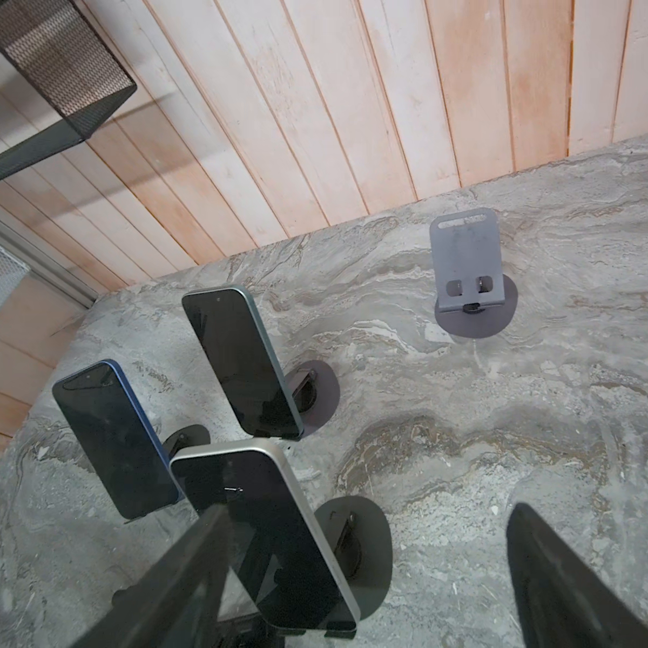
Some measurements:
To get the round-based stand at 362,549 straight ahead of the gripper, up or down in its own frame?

down

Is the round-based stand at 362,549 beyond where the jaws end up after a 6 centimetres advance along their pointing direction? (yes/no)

yes

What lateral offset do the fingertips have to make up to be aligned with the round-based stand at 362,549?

0.9 centimetres to the left

